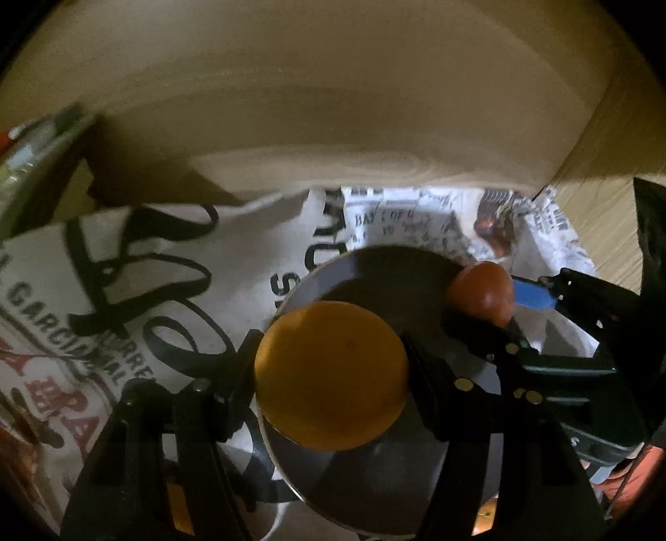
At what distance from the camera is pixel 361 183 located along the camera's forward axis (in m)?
0.20

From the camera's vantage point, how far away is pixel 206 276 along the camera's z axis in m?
0.13

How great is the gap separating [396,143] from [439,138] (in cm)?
4.1

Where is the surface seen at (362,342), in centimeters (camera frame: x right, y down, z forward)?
(1.1, 2.6, 8.9)

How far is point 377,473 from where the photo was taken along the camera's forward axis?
10.5 centimetres

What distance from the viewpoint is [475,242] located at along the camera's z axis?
241mm

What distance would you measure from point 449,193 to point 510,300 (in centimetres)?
14.5

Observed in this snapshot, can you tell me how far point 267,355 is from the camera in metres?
0.09

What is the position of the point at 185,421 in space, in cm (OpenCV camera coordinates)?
(-4.2, 4.4, 5.5)

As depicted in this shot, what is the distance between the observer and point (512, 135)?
0.611ft

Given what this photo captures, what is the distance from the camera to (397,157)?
18.8 cm

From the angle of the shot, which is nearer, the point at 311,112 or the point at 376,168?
the point at 311,112

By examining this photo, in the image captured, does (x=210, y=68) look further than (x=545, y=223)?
No

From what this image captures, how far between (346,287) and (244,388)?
0.10 metres

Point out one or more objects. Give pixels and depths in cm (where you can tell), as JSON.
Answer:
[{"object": "tomato", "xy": [481, 289], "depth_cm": 12.4}, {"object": "dark round plate", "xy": [387, 270], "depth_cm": 18.0}, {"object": "printed cloth bag", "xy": [104, 291]}]

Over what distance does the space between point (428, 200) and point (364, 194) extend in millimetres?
68

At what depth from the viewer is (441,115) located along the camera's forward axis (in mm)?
159

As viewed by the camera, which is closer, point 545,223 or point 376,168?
point 376,168
